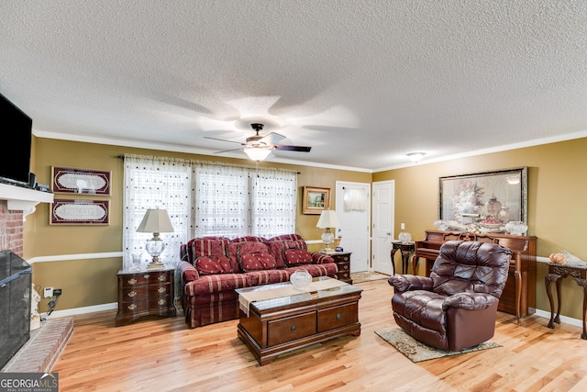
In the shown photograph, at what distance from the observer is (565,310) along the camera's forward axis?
355 centimetres

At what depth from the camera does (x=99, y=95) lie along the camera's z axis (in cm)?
244

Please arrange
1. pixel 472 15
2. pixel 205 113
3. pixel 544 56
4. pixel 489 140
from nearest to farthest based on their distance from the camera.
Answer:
pixel 472 15, pixel 544 56, pixel 205 113, pixel 489 140

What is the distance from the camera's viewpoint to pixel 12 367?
2.17 meters

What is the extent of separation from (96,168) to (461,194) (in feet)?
18.4

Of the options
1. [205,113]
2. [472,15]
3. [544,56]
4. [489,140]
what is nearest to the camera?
[472,15]

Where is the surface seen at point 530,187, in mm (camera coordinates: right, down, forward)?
(3303, -115, 3924)

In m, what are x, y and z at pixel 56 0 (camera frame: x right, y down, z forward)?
(-1.11, -0.91, 1.32)

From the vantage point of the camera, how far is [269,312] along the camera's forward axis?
2.62 m

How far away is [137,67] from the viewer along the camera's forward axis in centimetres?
196

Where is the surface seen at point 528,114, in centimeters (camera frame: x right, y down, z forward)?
(237, -82, 283)

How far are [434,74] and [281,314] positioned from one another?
7.80 ft

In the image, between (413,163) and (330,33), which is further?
(413,163)

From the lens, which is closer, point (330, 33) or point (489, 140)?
point (330, 33)

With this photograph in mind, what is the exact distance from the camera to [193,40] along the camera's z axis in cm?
164

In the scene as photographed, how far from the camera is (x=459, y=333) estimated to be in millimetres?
2701

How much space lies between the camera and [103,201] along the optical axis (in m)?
3.91

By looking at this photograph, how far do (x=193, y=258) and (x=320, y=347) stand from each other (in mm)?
2167

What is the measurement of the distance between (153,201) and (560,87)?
470 centimetres

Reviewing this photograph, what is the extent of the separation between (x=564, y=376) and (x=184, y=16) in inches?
153

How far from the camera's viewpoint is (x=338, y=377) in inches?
93.3

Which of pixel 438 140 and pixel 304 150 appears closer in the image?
pixel 304 150

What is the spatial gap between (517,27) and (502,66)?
0.46 m
